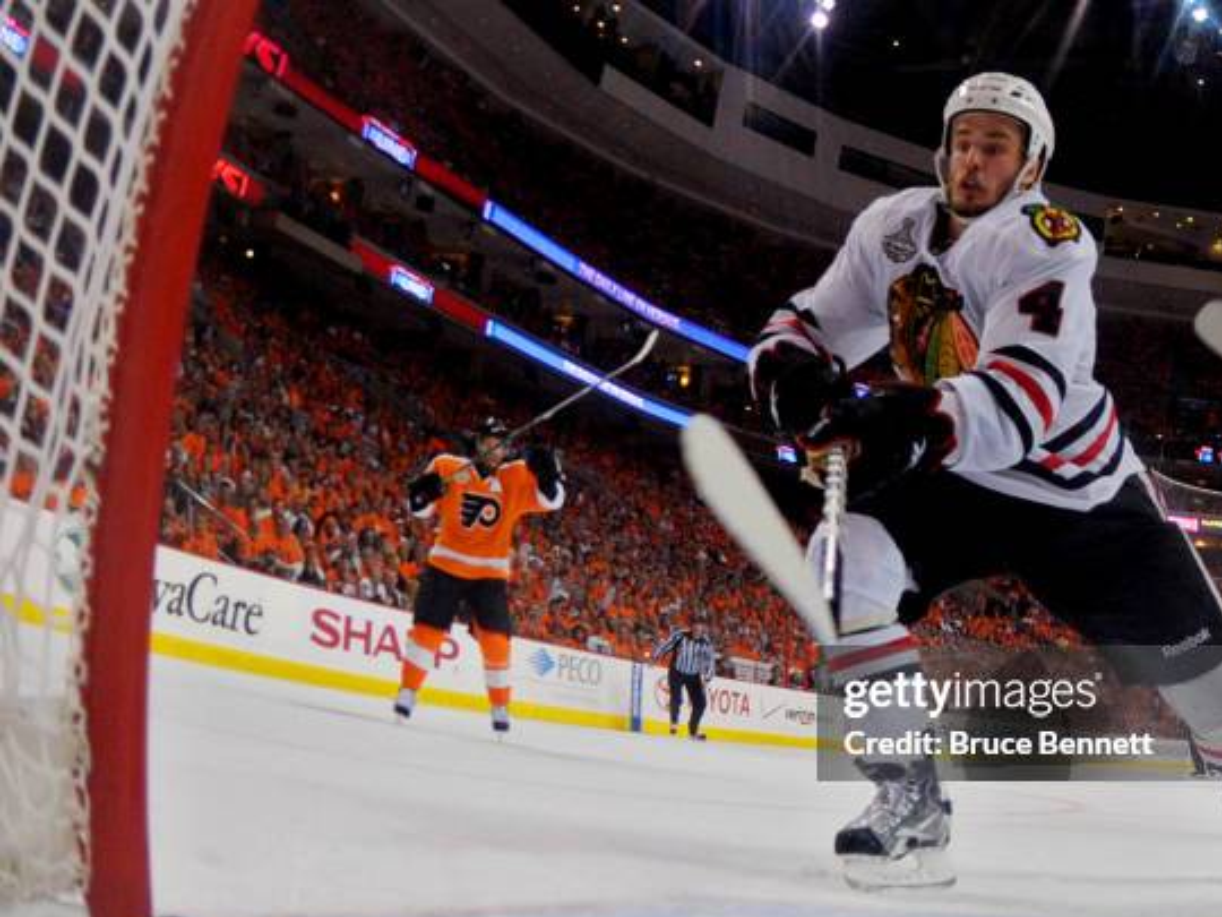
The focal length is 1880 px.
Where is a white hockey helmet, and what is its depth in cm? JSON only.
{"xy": [1005, 105], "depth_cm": 360.0}
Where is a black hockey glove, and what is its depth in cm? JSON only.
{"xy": [885, 433], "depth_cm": 316.9}
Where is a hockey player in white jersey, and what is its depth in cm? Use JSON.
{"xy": [1003, 469], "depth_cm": 365.2}
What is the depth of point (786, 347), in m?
3.624
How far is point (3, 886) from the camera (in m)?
2.478
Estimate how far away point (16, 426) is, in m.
2.456
